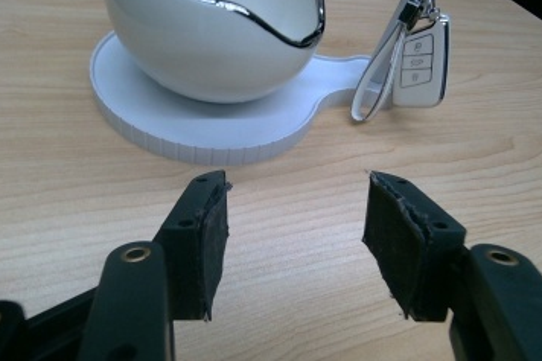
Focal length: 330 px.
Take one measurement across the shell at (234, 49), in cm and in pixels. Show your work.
Physical size ≈ 10.9 cm
Edges: (128, 49), (315, 49)
Size in pixels = 315 − 128 = 187 px
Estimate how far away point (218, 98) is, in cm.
20.1
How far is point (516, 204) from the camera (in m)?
0.25
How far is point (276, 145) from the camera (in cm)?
22.0
